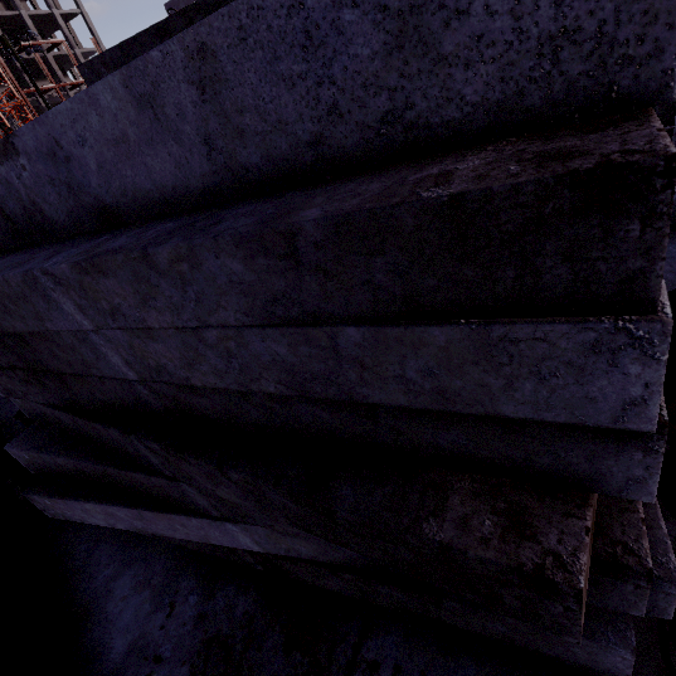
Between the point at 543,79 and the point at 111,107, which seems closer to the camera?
the point at 543,79

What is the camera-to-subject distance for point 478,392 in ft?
3.39

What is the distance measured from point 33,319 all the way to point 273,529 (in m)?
1.55

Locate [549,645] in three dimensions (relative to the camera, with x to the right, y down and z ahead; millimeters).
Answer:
(932, 1353, 1677)

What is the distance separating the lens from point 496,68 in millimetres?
972

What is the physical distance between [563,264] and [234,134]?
1.18 meters

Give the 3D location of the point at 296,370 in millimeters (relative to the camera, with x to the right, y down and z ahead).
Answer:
(-134, 111, 1335)

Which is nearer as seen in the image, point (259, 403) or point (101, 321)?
point (259, 403)

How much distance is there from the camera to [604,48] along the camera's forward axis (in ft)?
2.82

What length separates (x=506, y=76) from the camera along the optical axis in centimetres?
97

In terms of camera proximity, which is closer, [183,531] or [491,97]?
[491,97]

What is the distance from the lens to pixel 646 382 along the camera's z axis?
0.81m

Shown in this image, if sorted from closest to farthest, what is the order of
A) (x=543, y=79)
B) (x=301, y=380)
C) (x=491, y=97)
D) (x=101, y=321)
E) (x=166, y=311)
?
(x=543, y=79) < (x=491, y=97) < (x=301, y=380) < (x=166, y=311) < (x=101, y=321)

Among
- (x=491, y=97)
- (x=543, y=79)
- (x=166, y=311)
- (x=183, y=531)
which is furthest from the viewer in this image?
(x=183, y=531)

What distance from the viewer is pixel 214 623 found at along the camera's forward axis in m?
2.68

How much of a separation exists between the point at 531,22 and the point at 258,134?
86cm

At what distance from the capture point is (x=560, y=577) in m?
0.96

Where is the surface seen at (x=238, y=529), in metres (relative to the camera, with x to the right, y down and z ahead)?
(-0.55, 1.08, 2.25)

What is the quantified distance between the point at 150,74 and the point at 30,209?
4.79 ft

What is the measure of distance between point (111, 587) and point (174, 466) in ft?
6.55

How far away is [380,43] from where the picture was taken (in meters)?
1.06

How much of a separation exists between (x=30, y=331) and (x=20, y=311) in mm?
136

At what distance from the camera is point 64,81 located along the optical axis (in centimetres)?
5278
